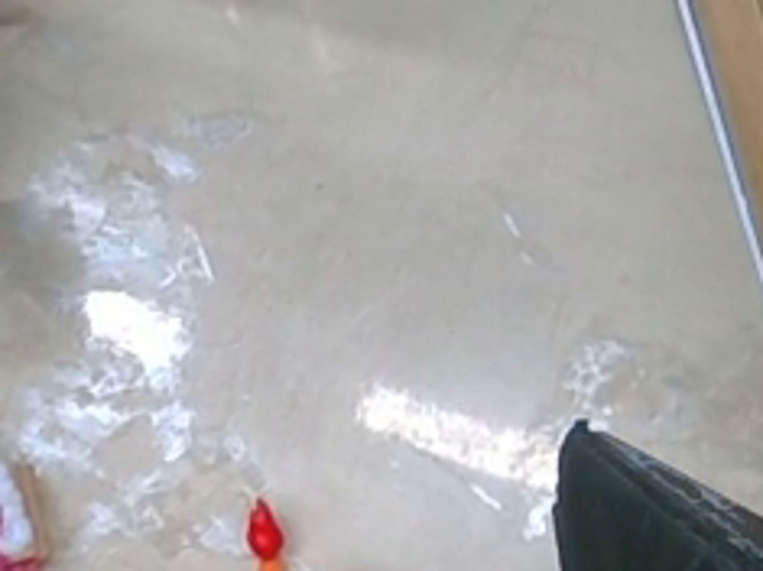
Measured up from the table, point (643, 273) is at 0.0cm.
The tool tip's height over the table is 31.6cm.
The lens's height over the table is 46.2cm.
